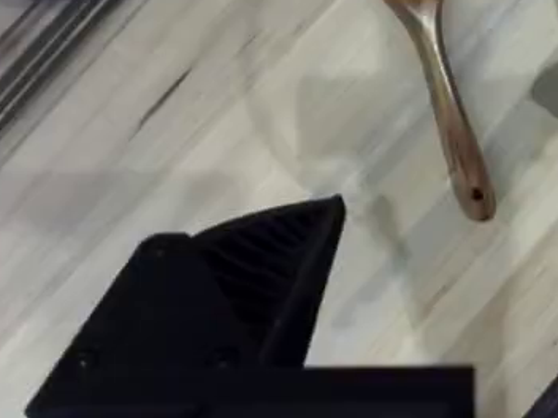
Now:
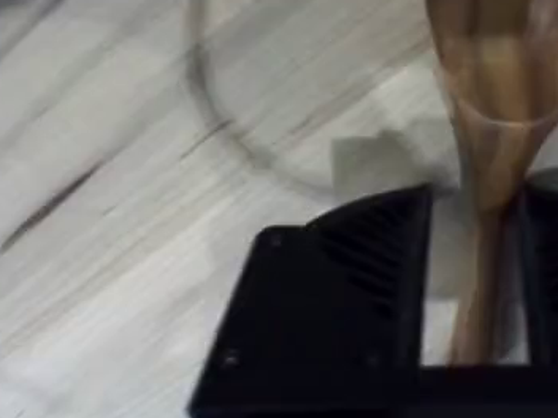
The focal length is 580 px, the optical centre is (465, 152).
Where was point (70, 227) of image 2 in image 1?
[176, 108]
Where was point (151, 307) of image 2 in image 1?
[227, 150]
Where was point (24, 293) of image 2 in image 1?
[152, 154]
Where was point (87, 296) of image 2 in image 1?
[190, 150]
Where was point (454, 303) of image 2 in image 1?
[394, 116]
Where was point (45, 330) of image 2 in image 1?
[166, 176]
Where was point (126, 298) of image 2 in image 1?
[212, 147]
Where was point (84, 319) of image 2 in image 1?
[189, 164]
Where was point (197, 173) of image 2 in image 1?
[244, 65]
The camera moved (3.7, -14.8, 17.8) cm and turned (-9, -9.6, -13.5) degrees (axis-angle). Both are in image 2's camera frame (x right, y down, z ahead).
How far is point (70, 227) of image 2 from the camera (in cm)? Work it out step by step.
In image 1: (176, 108)
Lens distortion: small
Corrected for the turn = (176, 108) rotated by (9, 9.6, 13.5) degrees = (309, -33)
Parallax in y = -33 - 227 = -260 px
Pixels from centre = -33 - 152 = -185 px
Depth = (focal length * move down - pixels from centre * move ahead) / parallax = (580 * (-14.8) - (-185) * 17.8) / (-260) = (-8584 - (-3293)) / (-260) = -5291 / (-260) = 20.4 cm
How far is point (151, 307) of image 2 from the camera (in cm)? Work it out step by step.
In image 1: (227, 150)
Lens distortion: small
Corrected for the turn = (227, 150) rotated by (9, 9.6, 13.5) degrees = (347, 18)
Parallax in y = 18 - 307 = -289 px
Pixels from centre = 18 - 152 = -134 px
Depth = (focal length * move down - pixels from centre * move ahead) / parallax = (580 * (-14.8) - (-134) * 17.8) / (-289) = (-8584 - (-2385.2)) / (-289) = -6198.8 / (-289) = 21.4 cm
